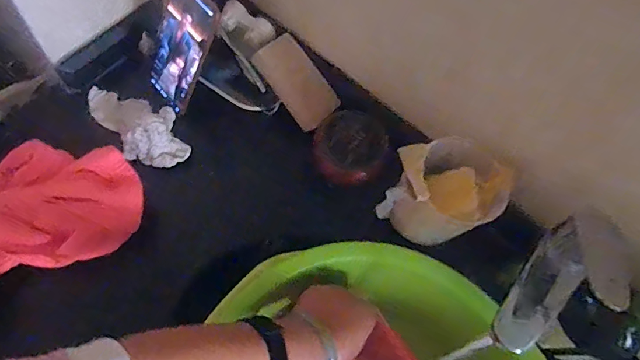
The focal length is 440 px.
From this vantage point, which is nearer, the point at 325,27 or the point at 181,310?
the point at 181,310

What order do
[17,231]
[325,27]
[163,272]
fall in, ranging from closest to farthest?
[17,231]
[163,272]
[325,27]

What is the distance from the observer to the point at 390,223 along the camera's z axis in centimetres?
51.7

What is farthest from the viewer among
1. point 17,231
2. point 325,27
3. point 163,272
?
point 325,27

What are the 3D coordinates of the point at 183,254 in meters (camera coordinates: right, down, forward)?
(-0.157, 0.084, 0.489)

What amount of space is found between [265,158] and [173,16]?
0.653 ft

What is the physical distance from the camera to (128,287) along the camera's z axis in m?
0.465

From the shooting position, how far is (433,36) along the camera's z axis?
497 mm

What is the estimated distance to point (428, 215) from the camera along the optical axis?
19.77 inches

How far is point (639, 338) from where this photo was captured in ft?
1.468

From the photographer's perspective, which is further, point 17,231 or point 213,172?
point 213,172

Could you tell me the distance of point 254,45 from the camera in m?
0.547

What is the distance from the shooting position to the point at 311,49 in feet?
1.797

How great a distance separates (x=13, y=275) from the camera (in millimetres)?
424

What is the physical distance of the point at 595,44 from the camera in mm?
462

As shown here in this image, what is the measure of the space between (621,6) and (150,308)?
1.808 ft

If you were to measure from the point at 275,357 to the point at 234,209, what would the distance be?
19.3 centimetres

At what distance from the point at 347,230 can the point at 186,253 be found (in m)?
0.187

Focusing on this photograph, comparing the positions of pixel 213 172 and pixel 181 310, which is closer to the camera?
pixel 181 310

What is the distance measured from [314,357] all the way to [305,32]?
36.9 centimetres

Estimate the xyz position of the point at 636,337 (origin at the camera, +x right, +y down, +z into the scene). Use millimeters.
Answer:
(283, 142, 448)

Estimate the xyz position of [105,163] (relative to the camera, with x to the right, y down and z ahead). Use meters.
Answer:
(-0.230, -0.018, 0.446)

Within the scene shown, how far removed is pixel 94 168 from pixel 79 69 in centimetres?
16.8
